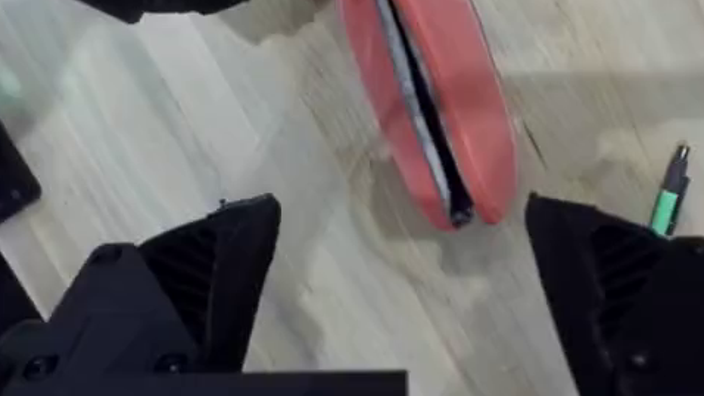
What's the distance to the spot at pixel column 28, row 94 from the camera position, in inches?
19 inches
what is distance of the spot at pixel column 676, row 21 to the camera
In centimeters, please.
34 centimeters
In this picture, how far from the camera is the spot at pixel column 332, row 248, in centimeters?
43 centimeters
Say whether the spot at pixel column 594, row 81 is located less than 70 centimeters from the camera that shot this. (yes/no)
yes
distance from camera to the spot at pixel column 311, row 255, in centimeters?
44 centimeters
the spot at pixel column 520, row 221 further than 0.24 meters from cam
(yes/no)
yes
